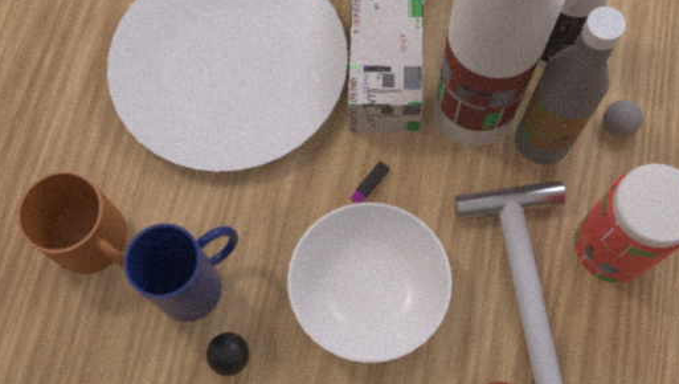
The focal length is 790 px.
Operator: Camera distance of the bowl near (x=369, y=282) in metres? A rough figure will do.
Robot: 0.80
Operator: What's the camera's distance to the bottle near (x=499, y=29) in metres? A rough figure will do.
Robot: 0.64
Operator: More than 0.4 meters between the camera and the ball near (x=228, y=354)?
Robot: yes
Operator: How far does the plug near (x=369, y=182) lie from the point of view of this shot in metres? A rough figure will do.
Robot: 0.84
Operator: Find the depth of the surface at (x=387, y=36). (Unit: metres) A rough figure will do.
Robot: 0.83
